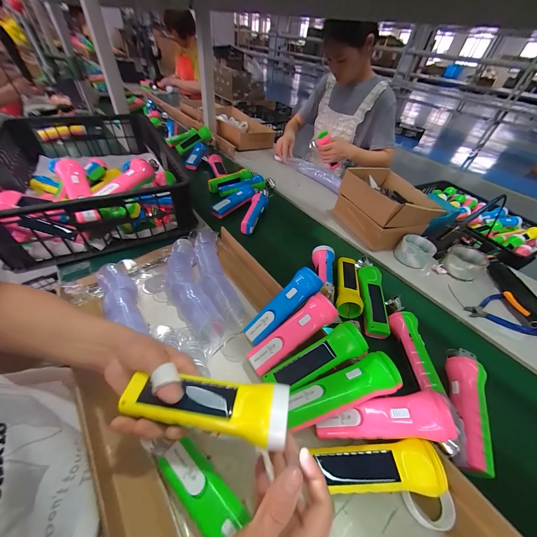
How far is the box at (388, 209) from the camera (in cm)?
67.2
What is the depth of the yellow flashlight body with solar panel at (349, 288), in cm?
50.2
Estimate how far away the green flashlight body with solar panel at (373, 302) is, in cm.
47.4
